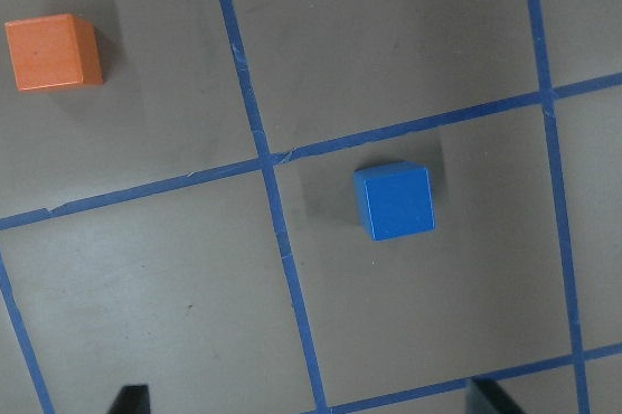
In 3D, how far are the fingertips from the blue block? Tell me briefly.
The distance separating the blue block from the fingertips is 25.3 centimetres.
